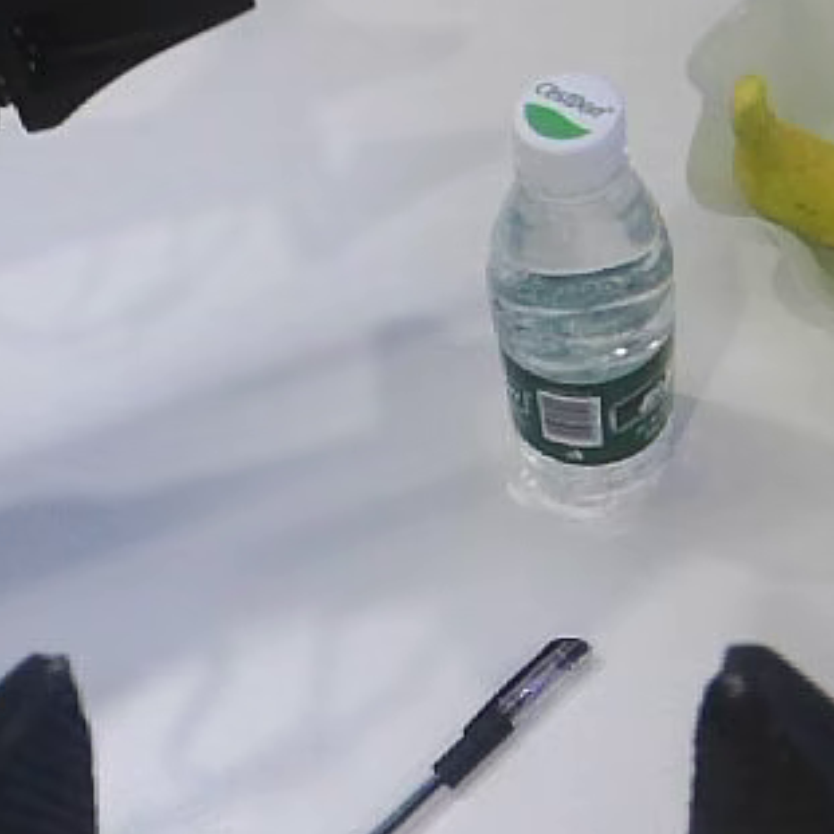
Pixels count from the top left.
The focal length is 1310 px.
**Estimate the distance from the camera to the cap at x=572, y=132. Round it. Say it as you would aloud.**
thirty-eight centimetres

**The cap at x=572, y=132 less wide than 1 centimetre? Return a boolean.**
false

